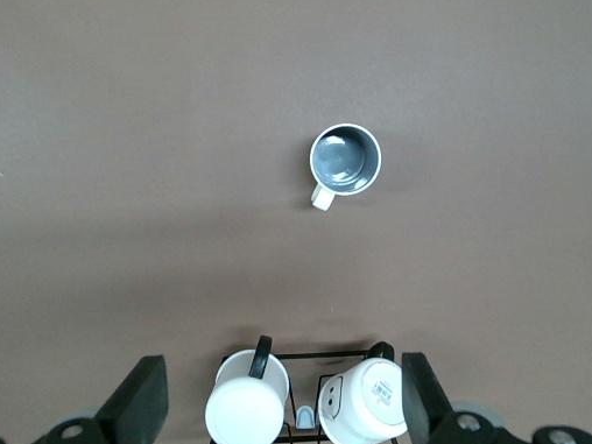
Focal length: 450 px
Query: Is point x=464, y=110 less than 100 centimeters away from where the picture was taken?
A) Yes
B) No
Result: A
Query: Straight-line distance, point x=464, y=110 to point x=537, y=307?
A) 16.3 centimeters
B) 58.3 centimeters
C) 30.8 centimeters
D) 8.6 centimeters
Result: C
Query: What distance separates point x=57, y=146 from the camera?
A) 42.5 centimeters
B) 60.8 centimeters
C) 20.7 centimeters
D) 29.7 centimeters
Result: B
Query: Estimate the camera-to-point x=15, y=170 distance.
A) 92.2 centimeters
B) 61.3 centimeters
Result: B
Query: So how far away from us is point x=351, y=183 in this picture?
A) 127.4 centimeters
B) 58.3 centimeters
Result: B
